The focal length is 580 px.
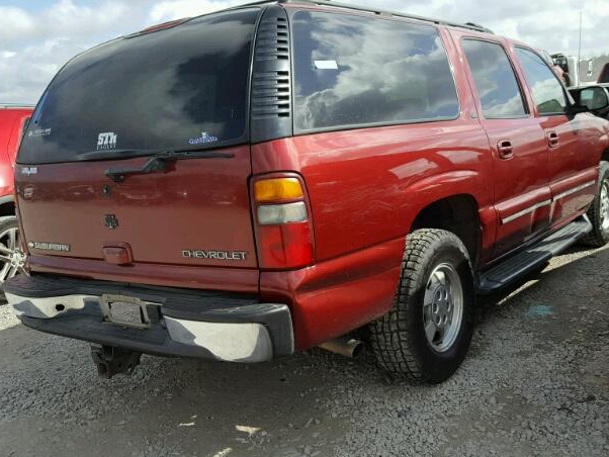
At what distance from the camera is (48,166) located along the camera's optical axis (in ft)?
9.40

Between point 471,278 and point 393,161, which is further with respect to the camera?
point 471,278

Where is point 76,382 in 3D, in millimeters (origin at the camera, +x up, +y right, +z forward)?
(-942, -1393, 3557)

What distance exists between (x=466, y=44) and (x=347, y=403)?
231cm

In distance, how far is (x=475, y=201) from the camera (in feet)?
11.0

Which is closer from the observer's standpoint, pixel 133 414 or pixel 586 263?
pixel 133 414

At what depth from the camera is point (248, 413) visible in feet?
9.97

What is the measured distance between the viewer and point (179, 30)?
2.75 m

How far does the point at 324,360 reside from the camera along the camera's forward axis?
356 centimetres

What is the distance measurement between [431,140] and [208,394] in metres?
1.85

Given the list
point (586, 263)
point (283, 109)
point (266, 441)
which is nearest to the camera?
point (283, 109)

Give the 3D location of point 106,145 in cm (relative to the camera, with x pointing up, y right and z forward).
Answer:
(38, -89, 261)

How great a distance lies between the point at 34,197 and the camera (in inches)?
116

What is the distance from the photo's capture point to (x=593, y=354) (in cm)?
332

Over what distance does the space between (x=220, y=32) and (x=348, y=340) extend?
156 cm

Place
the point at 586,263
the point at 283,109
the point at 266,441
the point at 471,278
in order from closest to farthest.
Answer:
the point at 283,109
the point at 266,441
the point at 471,278
the point at 586,263

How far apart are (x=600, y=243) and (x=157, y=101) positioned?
15.2ft

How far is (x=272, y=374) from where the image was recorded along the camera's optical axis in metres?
3.43

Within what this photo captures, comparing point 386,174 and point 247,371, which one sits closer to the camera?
point 386,174

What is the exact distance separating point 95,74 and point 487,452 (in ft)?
8.46

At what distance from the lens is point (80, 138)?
2765mm

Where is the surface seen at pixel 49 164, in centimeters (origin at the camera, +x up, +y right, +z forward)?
(32, -126, 287)

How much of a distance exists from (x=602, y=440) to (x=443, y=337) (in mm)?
944
